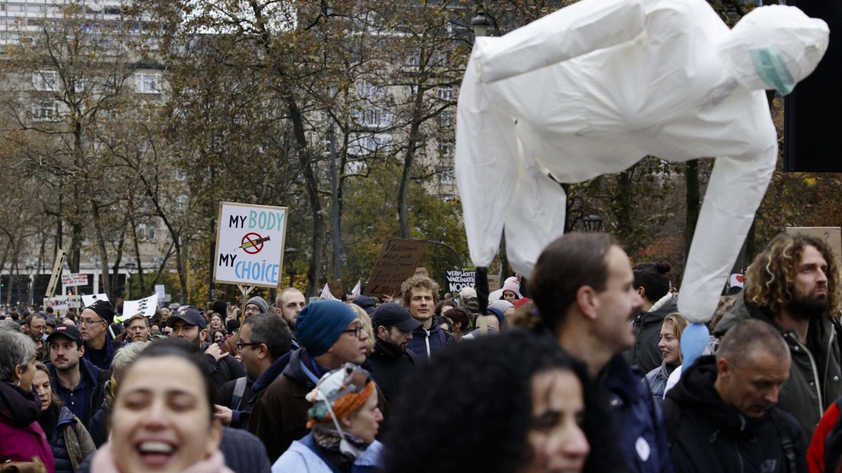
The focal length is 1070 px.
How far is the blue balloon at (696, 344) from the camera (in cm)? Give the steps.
Opposite edges: (689, 323), (689, 366)
Physical size ≈ 15.2 cm
Apparent size = 366 - 323 = 43 px
Distance = focal length × physical size / apparent size = 1070 × 15.2 / 43 = 378.2 cm
